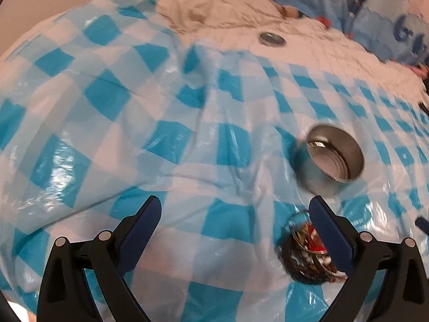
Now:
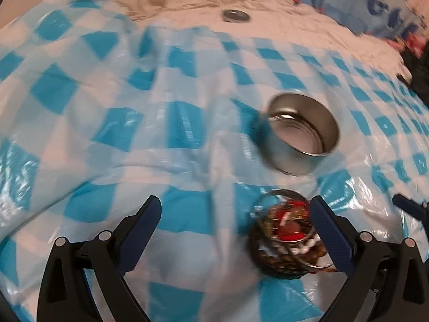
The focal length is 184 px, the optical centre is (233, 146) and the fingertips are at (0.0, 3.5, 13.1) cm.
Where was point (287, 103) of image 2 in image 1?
[321, 132]
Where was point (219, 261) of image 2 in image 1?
[258, 266]
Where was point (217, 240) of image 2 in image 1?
[258, 248]
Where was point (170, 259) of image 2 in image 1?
[214, 262]
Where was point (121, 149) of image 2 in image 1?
[171, 161]
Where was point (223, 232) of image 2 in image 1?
[263, 242]
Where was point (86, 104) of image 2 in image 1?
[138, 114]
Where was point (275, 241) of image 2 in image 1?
[305, 251]
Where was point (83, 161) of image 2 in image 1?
[133, 167]
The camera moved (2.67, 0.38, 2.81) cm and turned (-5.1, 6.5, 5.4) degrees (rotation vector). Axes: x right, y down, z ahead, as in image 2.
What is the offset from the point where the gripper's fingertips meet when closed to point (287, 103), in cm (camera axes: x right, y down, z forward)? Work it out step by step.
In image 1: (321, 132)
Lens distortion: small
Corrected for the turn = (321, 132) rotated by (5.1, -6.5, -5.4) degrees = (295, 109)
Shift in x = 295 − 287 = 8 px, too small to triangulate
Depth by eye ≈ 23.2 cm
Right of the camera ≈ 7.2 cm
Down from the camera ≈ -5.7 cm
Offset = (right, down, depth) − fingertips = (7.2, -5.7, 23.2) − (0.0, 3.5, 13.1) = (7.2, -9.2, 10.1) cm
Is that point where the fingertips would close? no
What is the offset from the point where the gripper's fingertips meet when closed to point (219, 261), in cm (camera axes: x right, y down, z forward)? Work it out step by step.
In image 1: (258, 266)
Lens distortion: too large to triangulate
Depth by eye ≈ 11.5 cm
Right of the camera ≈ -1.0 cm
Down from the camera ≈ 8.4 cm
Offset = (right, down, depth) − fingertips = (-1.0, 8.4, 11.5) − (0.0, 3.5, 13.1) = (-1.0, 4.9, -1.6) cm
Is that point where the fingertips would close? no
